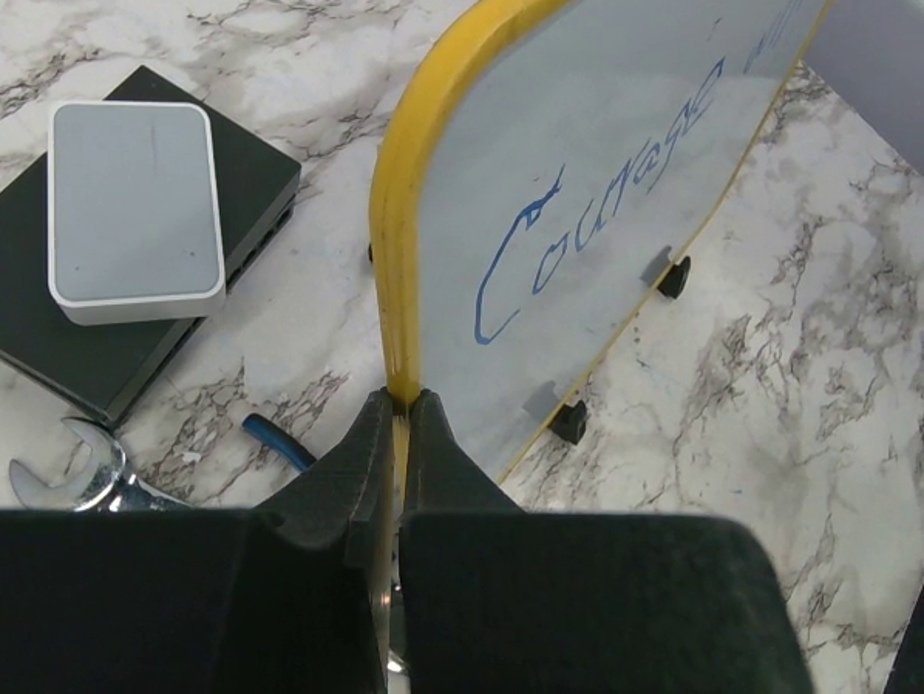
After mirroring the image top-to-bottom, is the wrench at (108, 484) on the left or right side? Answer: Left.
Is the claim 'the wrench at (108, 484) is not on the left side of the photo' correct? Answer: No.
